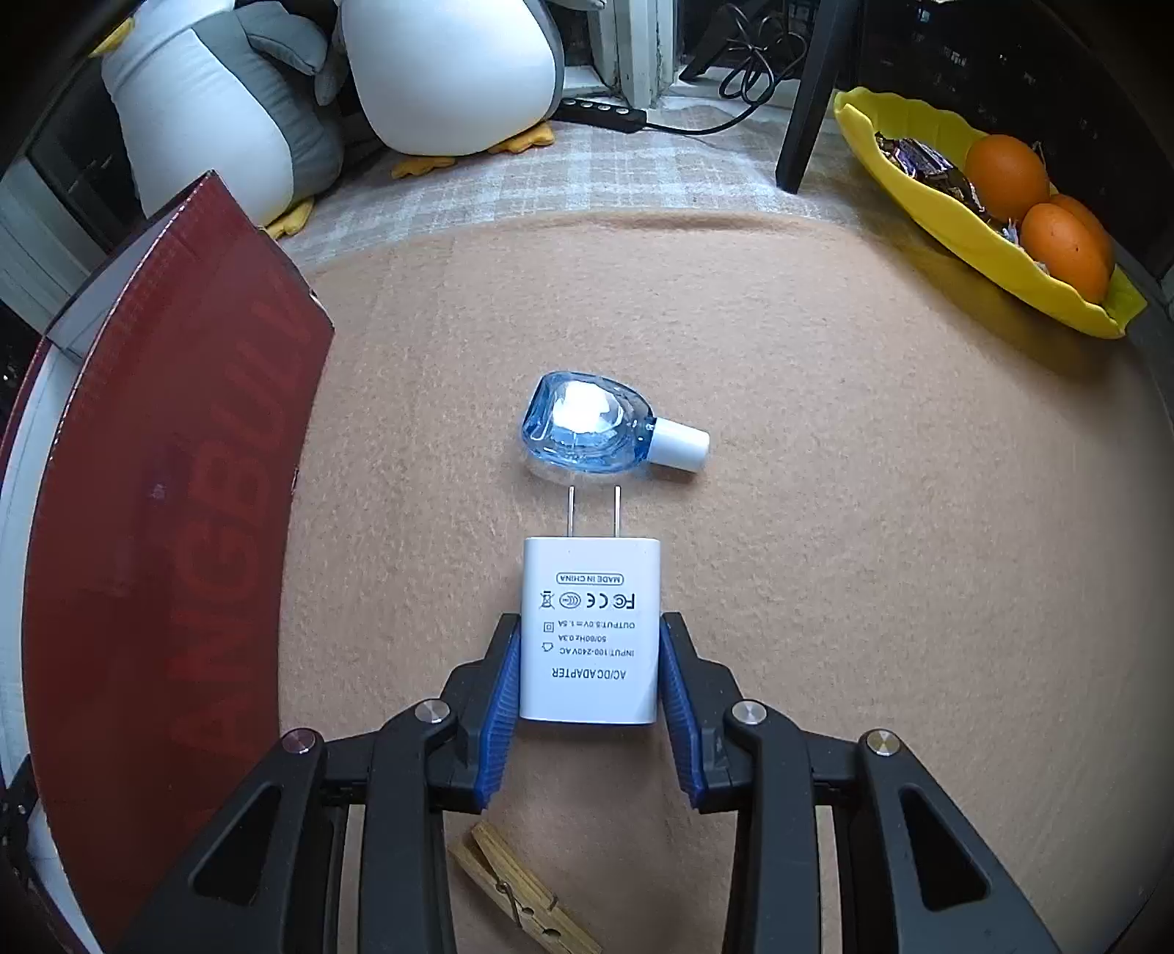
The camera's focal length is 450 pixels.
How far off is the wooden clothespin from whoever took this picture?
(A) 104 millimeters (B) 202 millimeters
(A) 104 millimeters

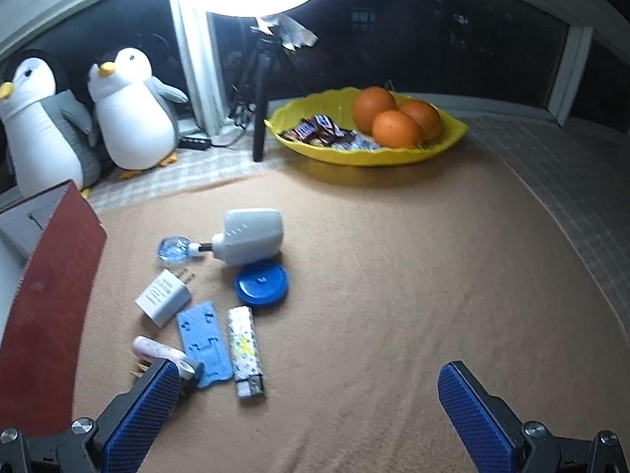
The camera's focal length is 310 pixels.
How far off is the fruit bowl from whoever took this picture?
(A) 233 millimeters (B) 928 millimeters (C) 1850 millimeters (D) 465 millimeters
(D) 465 millimeters

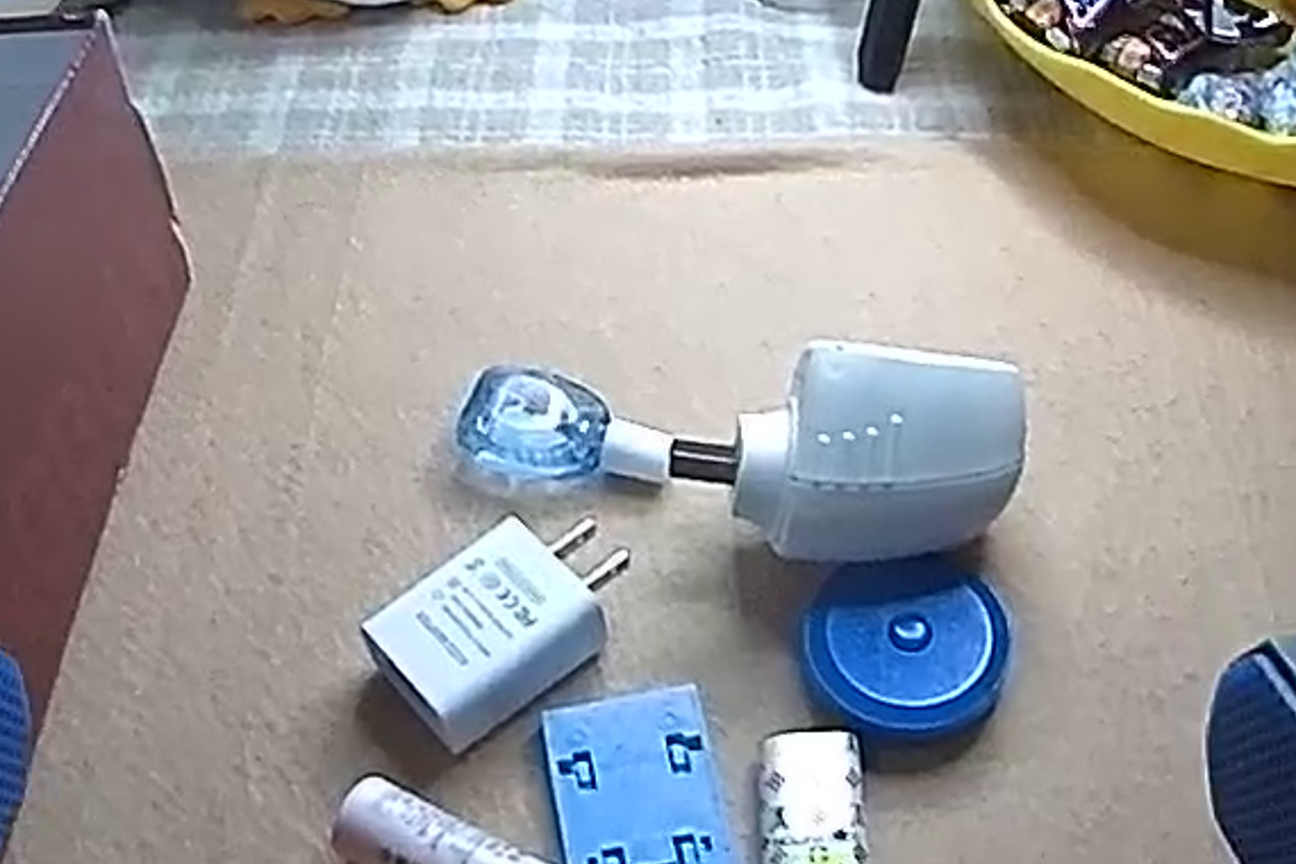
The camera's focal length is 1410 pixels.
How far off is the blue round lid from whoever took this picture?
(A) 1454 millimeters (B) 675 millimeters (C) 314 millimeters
(C) 314 millimeters

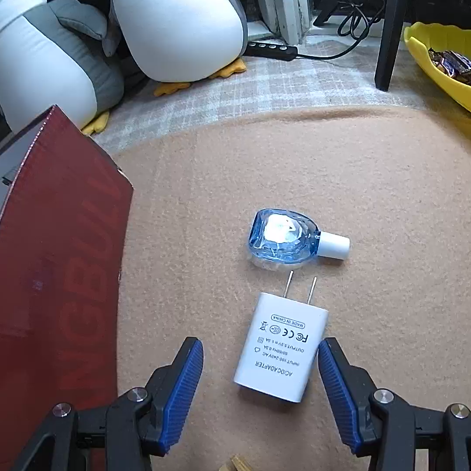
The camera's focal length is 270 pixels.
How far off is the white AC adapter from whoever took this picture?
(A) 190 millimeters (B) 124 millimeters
(B) 124 millimeters

